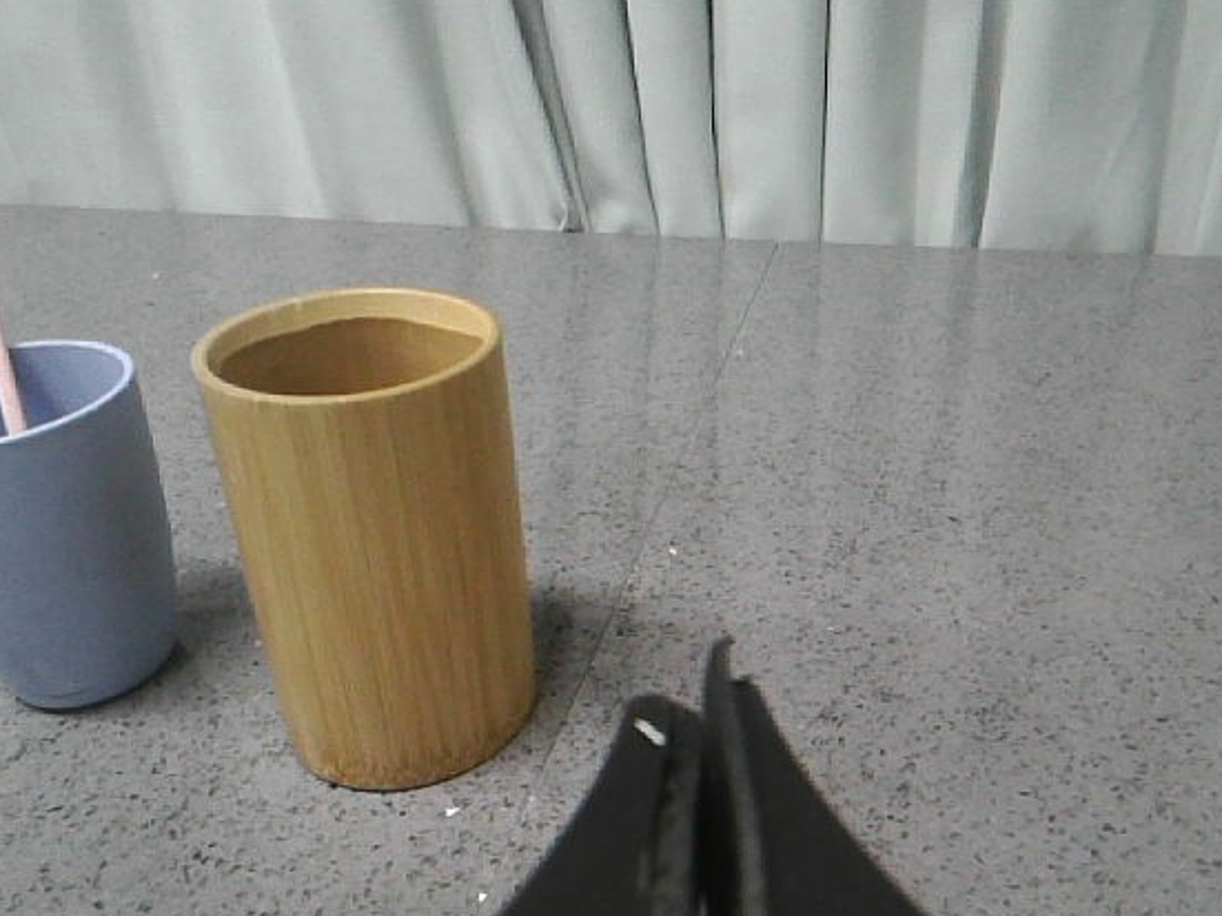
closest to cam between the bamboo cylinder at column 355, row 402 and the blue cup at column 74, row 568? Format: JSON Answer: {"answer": "bamboo cylinder"}
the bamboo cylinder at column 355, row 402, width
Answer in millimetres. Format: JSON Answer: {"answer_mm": 76}
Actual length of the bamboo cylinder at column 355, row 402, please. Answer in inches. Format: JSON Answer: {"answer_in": 5.9}
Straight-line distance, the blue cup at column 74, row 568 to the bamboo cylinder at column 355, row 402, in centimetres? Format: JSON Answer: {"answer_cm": 13.2}
